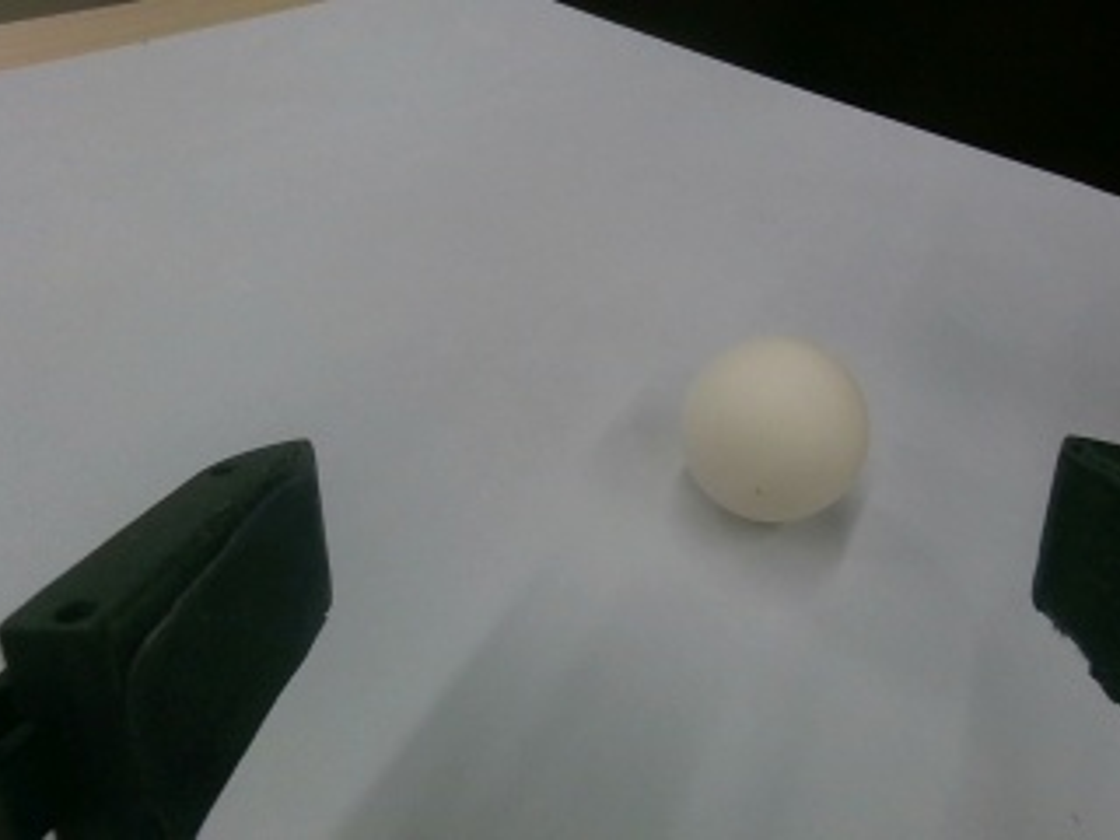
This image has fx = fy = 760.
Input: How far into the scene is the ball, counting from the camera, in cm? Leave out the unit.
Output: 15.3
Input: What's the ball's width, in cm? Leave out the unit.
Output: 3.8
